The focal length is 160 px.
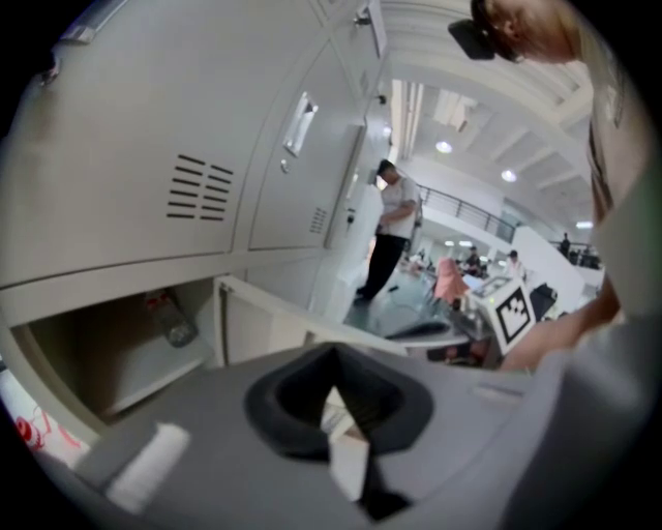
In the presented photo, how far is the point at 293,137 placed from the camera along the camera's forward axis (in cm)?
20.1

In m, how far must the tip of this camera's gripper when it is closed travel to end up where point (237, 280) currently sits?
0.17

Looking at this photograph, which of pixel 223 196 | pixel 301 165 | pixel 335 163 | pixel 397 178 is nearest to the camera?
pixel 223 196

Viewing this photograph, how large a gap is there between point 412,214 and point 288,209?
1613mm

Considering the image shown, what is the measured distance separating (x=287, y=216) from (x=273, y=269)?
0.344 ft

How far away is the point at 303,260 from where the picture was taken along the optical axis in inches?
15.68

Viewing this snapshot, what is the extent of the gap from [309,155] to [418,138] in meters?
6.33

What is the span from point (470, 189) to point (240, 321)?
22.724 ft

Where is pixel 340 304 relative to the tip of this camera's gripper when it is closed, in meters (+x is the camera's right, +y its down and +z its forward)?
(0.036, 0.161, 0.728)

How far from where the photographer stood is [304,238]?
36.2 centimetres

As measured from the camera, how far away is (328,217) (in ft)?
1.46

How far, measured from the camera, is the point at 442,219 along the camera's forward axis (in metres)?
4.76

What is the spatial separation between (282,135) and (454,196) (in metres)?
6.50

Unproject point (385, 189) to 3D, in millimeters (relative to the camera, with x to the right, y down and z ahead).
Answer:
(567, -820, 1540)

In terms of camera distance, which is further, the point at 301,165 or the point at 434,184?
the point at 434,184

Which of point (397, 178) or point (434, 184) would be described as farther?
point (434, 184)

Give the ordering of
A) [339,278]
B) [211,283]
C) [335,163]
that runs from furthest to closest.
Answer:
[339,278]
[335,163]
[211,283]

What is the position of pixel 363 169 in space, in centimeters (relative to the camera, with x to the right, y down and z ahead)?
(11.9, -37.4, 54.1)

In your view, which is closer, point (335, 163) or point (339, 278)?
point (335, 163)

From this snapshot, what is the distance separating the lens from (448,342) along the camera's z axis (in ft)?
0.47

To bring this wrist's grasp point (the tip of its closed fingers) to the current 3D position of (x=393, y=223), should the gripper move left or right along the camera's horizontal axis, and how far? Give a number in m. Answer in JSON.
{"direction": "right", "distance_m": 0.641}

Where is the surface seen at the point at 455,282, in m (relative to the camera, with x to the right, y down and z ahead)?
(1.697, 0.225, 1.826)

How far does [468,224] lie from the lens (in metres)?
4.41

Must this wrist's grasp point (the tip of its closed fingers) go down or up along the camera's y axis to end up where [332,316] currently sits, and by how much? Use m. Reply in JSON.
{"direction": "down", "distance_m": 0.233}

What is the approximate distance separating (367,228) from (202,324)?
84.9 cm

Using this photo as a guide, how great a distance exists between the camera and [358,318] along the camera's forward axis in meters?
1.54

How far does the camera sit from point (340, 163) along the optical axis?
14.92 inches
